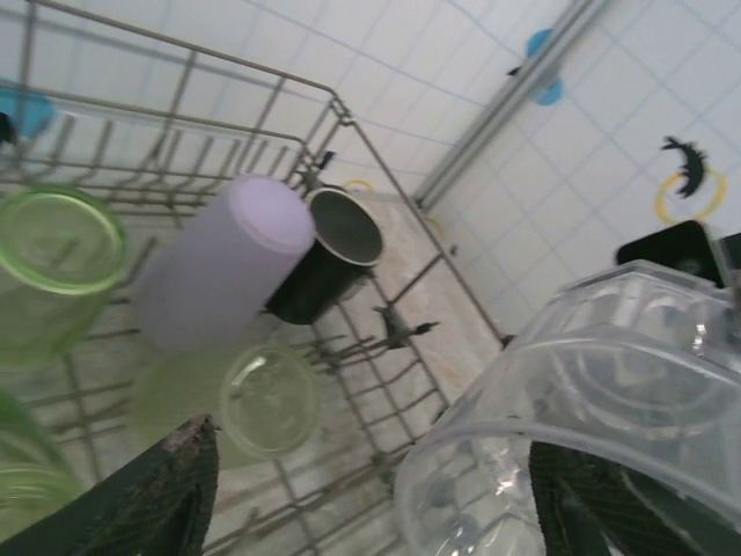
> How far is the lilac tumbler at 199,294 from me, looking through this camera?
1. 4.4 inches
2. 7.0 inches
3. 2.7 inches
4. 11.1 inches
4. 11.1 inches
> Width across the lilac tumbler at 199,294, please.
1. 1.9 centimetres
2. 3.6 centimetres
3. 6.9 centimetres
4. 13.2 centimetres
3. 6.9 centimetres
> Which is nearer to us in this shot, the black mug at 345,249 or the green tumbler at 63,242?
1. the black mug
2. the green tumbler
2. the green tumbler
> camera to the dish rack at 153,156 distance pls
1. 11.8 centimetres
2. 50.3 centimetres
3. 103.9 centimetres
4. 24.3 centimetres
2. 50.3 centimetres
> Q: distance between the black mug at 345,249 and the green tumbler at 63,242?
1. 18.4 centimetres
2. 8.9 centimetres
1. 18.4 centimetres
